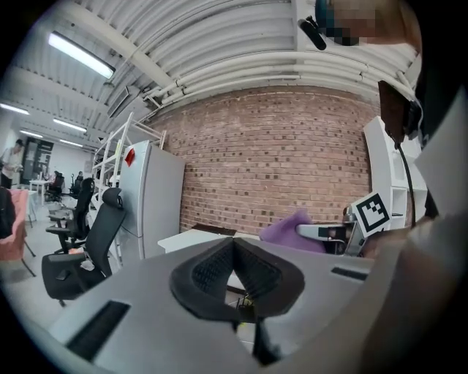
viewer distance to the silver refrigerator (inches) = 33.7
